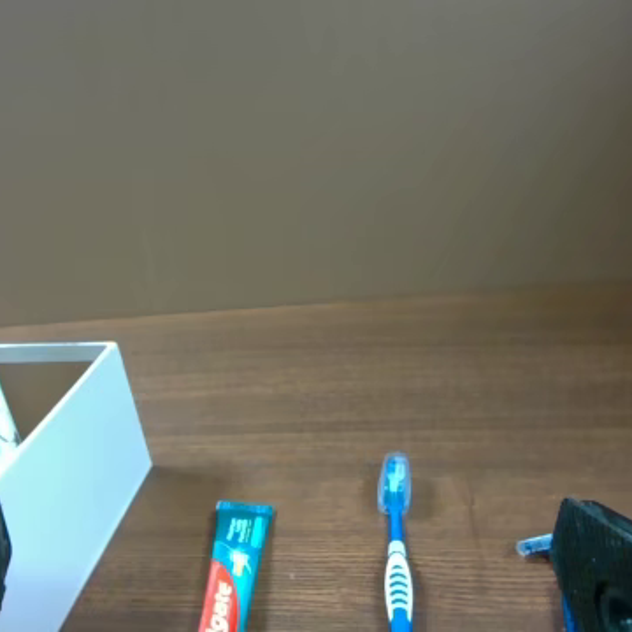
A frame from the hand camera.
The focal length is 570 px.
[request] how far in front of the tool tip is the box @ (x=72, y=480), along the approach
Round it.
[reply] 0.17 meters
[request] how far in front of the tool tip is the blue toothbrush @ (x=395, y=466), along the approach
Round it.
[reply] 0.20 meters
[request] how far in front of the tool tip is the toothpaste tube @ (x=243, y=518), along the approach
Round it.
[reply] 0.18 meters
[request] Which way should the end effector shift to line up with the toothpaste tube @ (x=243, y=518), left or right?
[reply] left
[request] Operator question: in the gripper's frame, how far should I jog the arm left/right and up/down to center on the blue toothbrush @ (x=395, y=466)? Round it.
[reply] 0.06 meters right, 0.16 meters down
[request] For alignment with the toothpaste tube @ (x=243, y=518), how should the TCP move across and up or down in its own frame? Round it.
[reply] 0.03 meters left, 0.18 meters down
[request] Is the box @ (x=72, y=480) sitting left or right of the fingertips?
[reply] left
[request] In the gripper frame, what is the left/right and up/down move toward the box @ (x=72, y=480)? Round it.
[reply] 0.12 meters left, 0.14 meters down
